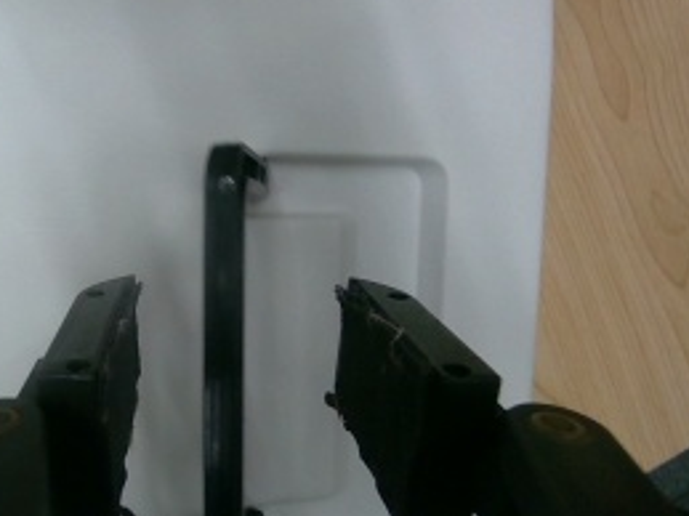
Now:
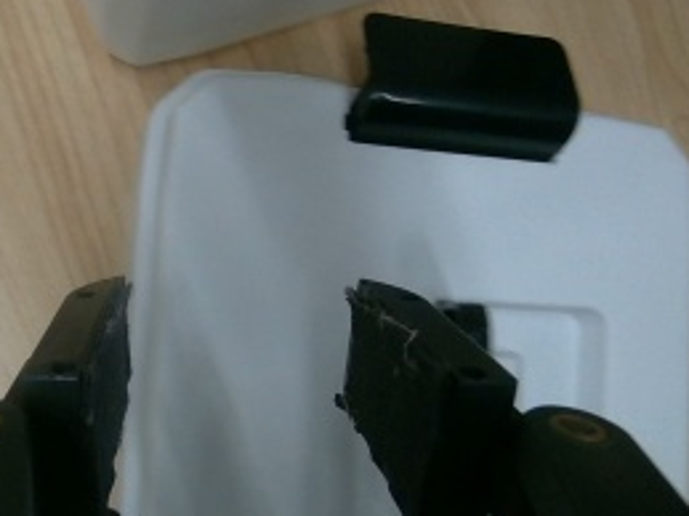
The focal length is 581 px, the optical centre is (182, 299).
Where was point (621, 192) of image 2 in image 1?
[467, 19]
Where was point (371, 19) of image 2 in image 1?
out of view
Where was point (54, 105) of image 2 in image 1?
out of view
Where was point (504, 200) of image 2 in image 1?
[323, 33]
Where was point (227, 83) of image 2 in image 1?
out of view
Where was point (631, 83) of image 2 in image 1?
out of view
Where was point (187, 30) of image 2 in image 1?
out of view
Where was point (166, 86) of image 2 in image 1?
out of view
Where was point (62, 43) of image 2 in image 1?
out of view
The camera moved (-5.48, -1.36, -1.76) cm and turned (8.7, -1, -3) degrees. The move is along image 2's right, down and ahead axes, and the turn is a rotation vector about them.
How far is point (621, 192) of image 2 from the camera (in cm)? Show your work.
In image 1: (467, 19)
Lens distortion: small
Corrected for the turn = (467, 19) rotated by (-8.7, 1, 3) degrees = (475, 134)
Shift in x = 475 - 621 = -146 px
Pixels from centre = 475 - 182 = 293 px
Depth = (focal length * move right - pixels from centre * move ahead) / shift = (581 * (-5.48) - 293 * (-1.76)) / (-146) = (-3183.88 - (-515.68)) / (-146) = -2668.2 / (-146) = 18.3 cm
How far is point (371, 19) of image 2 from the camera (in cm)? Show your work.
In image 1: out of view, so can't triangulate
Depth ~ 16.1 cm
